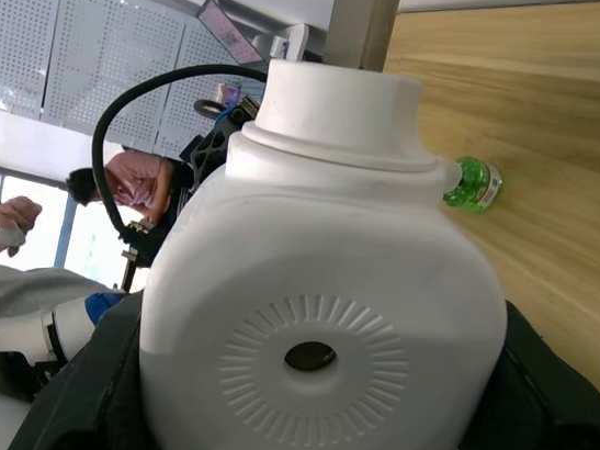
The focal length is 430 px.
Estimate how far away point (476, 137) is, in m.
0.397
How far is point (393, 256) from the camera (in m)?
0.061
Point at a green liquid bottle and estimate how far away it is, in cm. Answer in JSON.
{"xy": [475, 192], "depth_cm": 35.7}
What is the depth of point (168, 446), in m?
0.072
